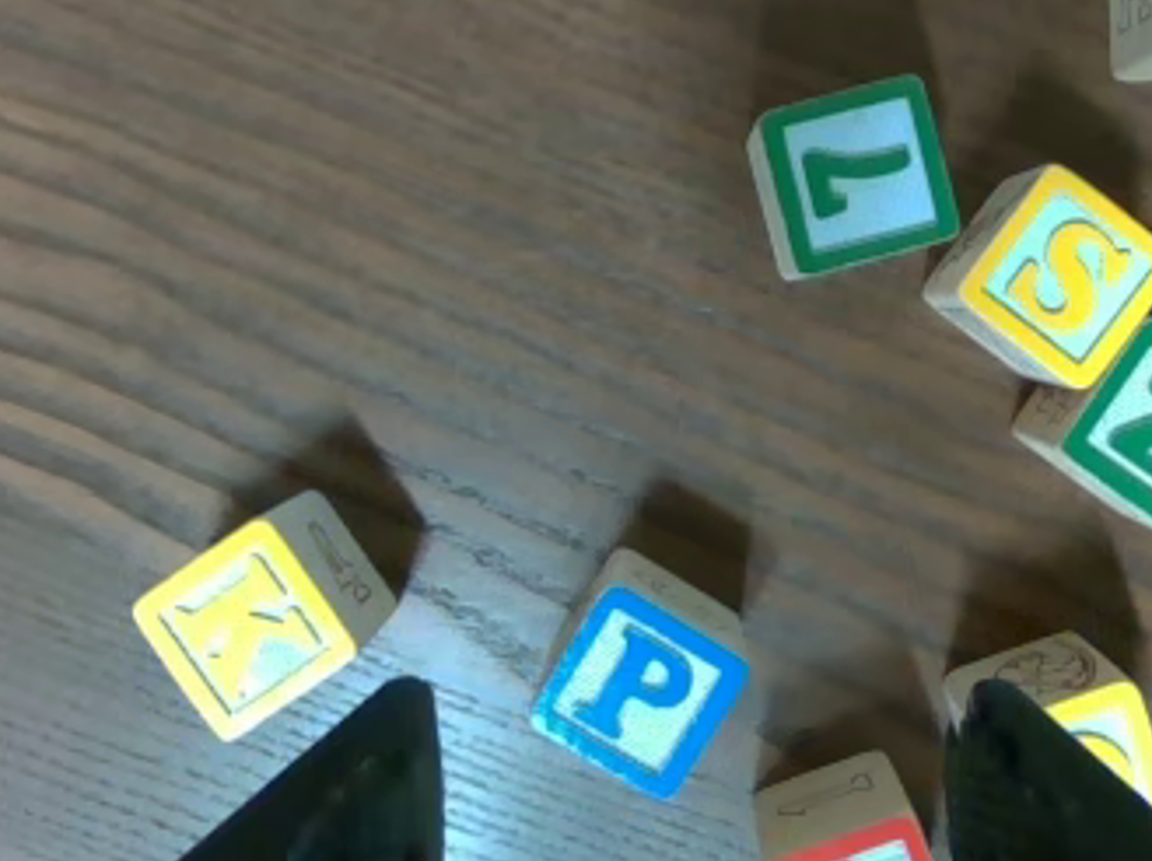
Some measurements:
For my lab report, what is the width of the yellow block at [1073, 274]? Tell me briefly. 1.2 inches or so.
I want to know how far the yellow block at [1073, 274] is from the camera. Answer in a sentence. Its depth is about 7.9 inches.
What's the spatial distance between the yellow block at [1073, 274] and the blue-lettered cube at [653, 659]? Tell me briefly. Around 4.0 inches.
